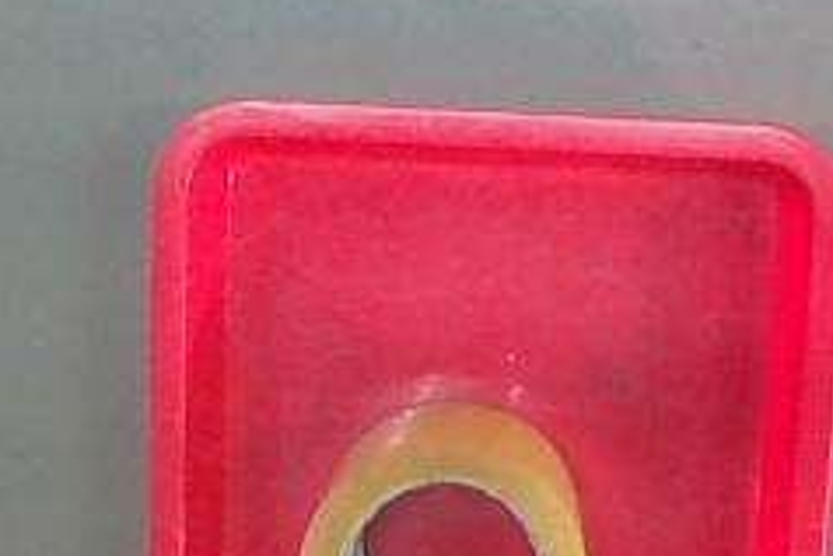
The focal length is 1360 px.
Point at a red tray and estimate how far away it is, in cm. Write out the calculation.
Pixel: (607, 291)
Edges: (151, 504), (822, 529)
Size in the image = sqrt((822 - 151)^2 + (529 - 504)^2) = 671 px
Actual size: about 26.0 cm
Depth = focal length * actual size / size in the image = 1360 * 26.0 / 671 = 52.7 cm
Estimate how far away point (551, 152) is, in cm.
52.2
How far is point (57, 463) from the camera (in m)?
0.55
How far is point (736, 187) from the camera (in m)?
0.54
